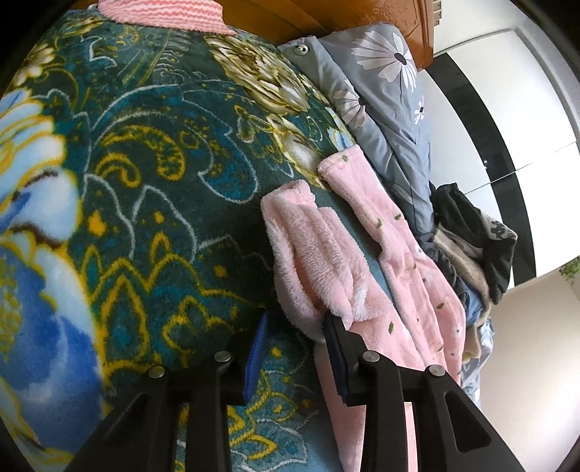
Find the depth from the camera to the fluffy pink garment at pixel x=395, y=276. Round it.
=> roughly 28 centimeters
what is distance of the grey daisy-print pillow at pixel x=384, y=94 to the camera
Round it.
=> roughly 37 centimeters
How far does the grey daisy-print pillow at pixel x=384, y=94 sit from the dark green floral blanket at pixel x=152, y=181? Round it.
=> roughly 51 centimeters
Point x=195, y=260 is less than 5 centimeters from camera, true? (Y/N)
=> N
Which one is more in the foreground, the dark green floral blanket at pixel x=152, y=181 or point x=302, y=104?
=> the dark green floral blanket at pixel x=152, y=181
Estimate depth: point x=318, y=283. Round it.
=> roughly 11 centimeters
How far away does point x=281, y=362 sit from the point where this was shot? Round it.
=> roughly 12 centimeters
